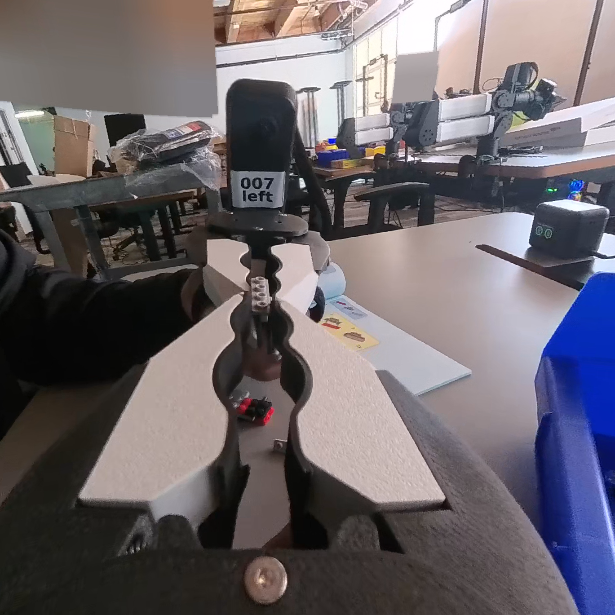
The estimated depth of the spot at pixel (380,587) from the camera is 49 mm.
The real-world distance between the spot at pixel (473,264) and the spot at pixel (380,587) is approximately 536 mm.
In the depth comparison of the spot at pixel (609,316) and the spot at pixel (530,540), the closer one is the spot at pixel (530,540).
In this photo, of the spot at pixel (612,216) and the spot at pixel (27,352), the more distant one is the spot at pixel (612,216).
Measured in 3D, the distance from the spot at pixel (583,264) to the spot at pixel (612,216) is 1092 mm.
From the viewpoint of this photo, the spot at pixel (473,264) is 532 mm away.
From where the picture was taken, the spot at pixel (583,264) is about 500 mm away.
